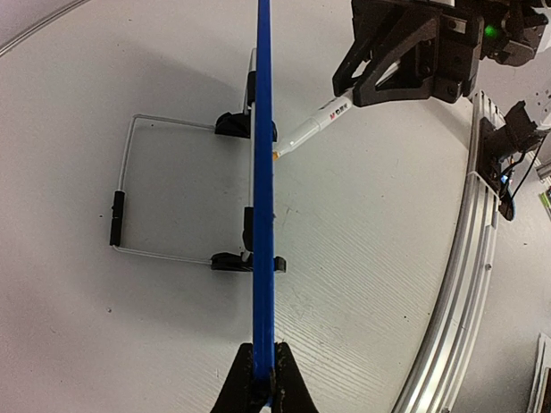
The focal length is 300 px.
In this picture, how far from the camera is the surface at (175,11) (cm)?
40.4
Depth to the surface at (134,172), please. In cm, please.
29.8
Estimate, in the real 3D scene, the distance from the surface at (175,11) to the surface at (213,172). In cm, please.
30.1
